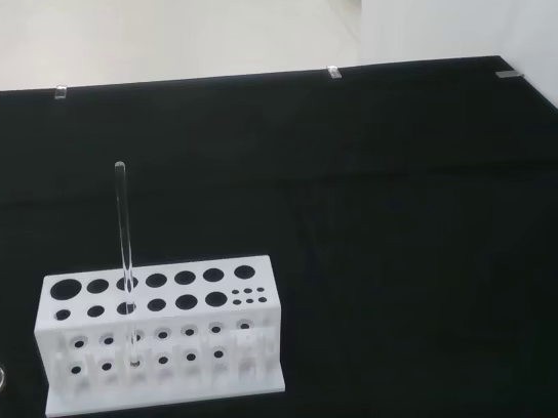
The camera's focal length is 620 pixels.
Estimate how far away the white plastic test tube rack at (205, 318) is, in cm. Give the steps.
Actual span ≈ 22.6 cm
Edge pixels: (39, 347), (279, 322)
Apparent span = √((279 − 39)² + (347 − 322)²) = 241 px
Depth = focal length × actual span / apparent span = 620 × 22.6 / 241 = 58.1 cm
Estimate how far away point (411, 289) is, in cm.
72.9
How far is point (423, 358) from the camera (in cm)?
65.1
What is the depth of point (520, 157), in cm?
94.5
